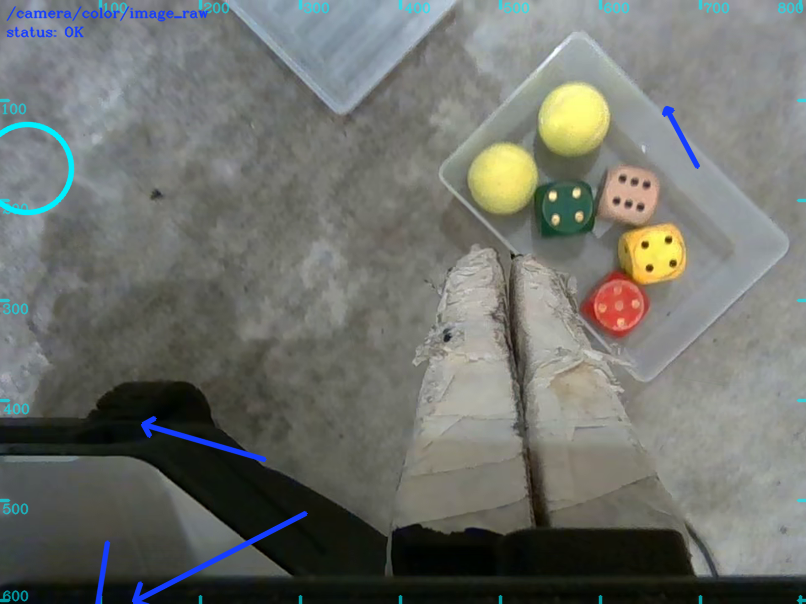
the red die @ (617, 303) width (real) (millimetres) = 50
